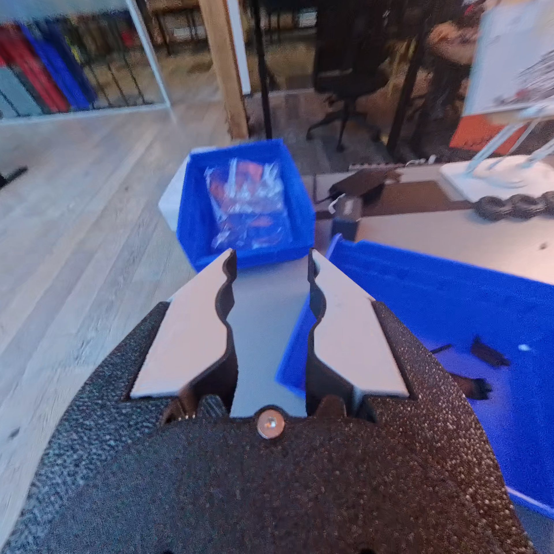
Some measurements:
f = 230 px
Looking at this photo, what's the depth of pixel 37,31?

Measured from the camera, pixel 37,31 is 283 centimeters away.

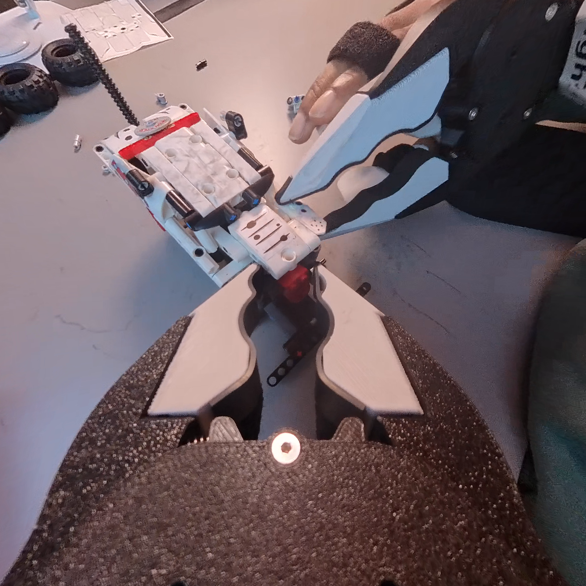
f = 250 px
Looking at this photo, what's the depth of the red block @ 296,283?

Measured from the camera, the red block @ 296,283 is 13 centimeters away.

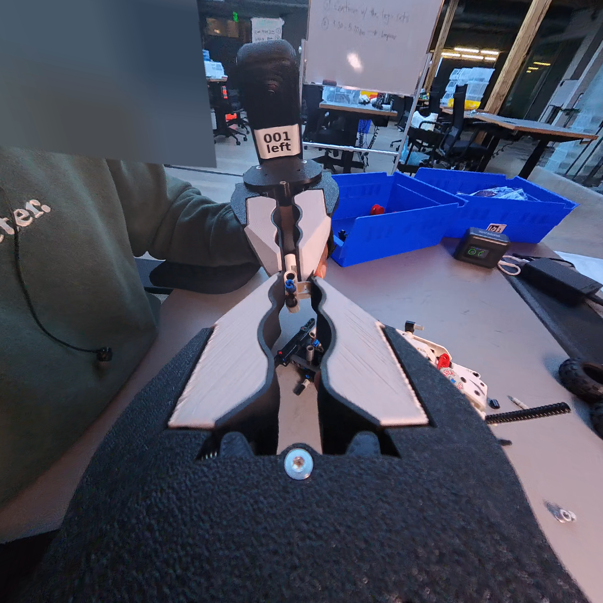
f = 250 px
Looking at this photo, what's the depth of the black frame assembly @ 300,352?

Measured from the camera, the black frame assembly @ 300,352 is 31 centimeters away.

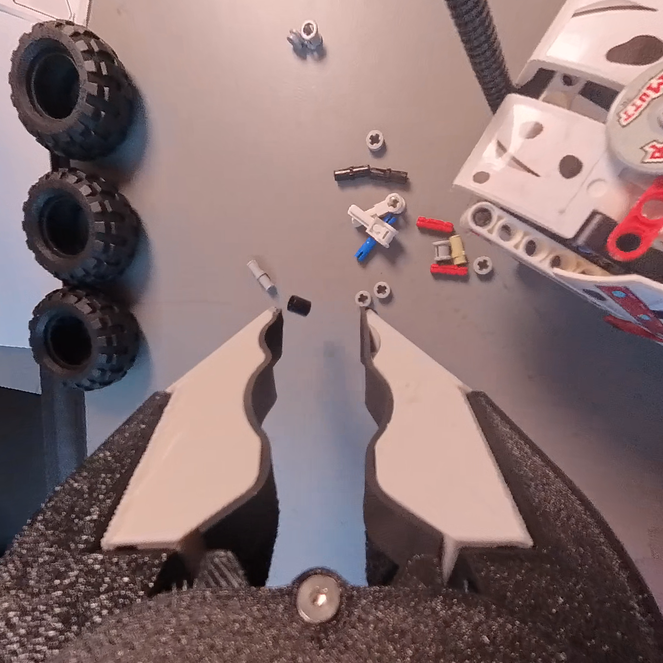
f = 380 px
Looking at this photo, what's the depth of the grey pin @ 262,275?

Measured from the camera, the grey pin @ 262,275 is 19 centimeters away.

